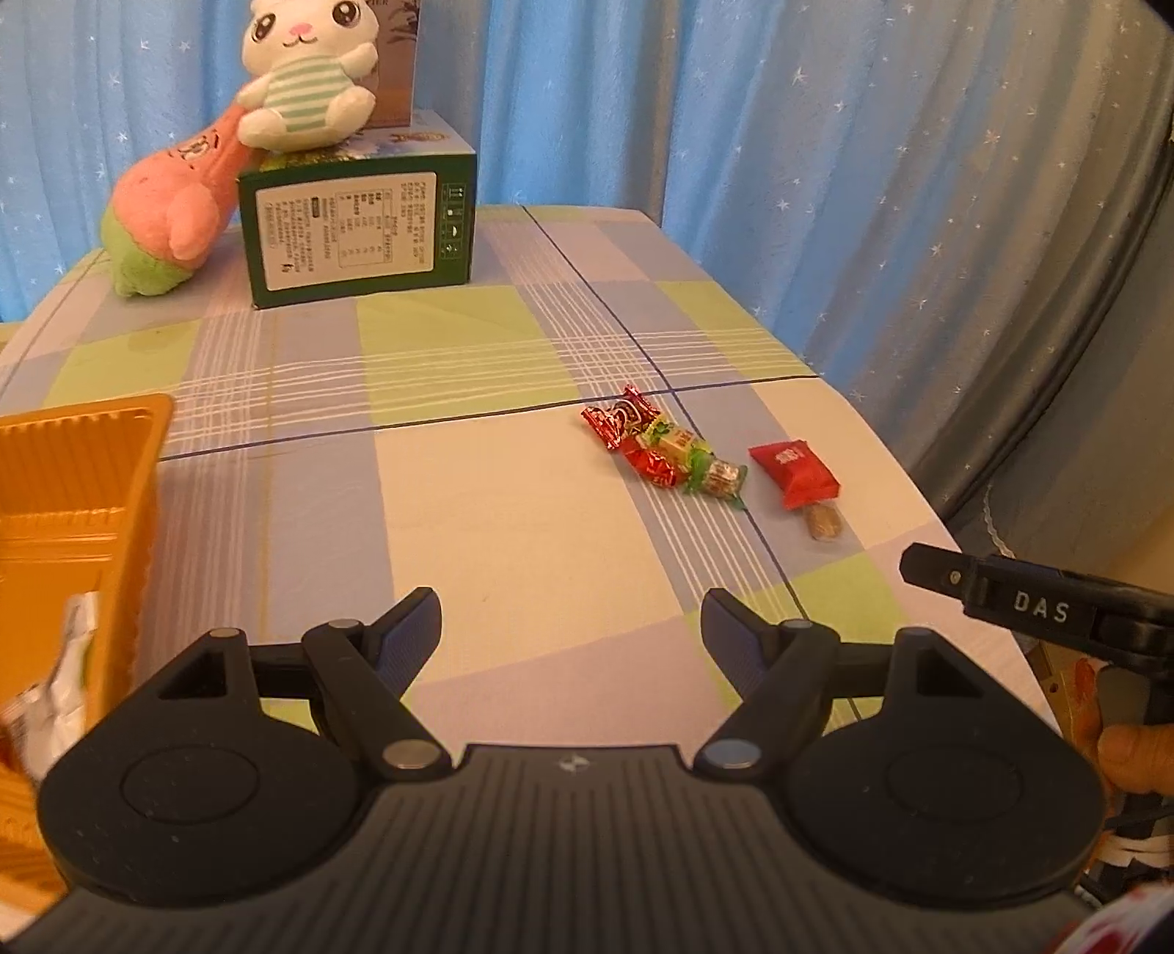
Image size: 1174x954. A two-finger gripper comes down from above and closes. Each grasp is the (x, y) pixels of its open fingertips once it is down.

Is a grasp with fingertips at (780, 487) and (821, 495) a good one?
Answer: No

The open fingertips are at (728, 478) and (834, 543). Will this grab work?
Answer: No

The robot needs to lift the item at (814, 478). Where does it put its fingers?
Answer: [[754, 481], [844, 500]]

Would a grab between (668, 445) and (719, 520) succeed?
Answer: No

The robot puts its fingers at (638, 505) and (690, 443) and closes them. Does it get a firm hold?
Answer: No

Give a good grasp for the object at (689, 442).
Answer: [[626, 484], [694, 426]]

